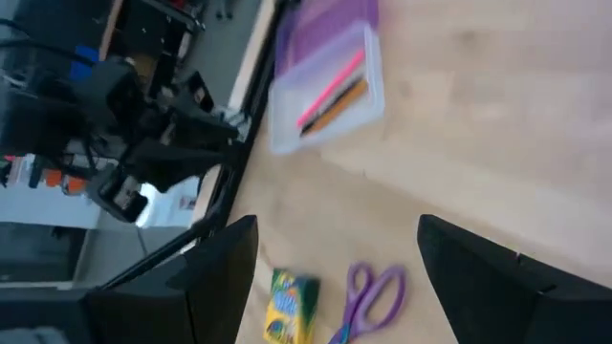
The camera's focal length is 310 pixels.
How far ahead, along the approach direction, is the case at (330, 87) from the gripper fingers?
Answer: about 0.396 meters
